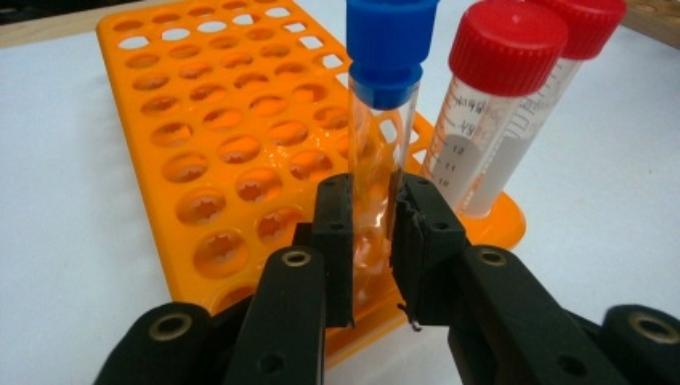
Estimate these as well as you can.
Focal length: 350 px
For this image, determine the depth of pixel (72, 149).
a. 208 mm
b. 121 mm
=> a
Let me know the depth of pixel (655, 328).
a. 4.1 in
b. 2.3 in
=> b
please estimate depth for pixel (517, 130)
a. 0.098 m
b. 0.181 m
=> a
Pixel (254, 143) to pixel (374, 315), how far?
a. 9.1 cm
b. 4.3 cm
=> a
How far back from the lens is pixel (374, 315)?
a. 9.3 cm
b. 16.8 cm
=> a
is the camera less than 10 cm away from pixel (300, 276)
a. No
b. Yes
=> b
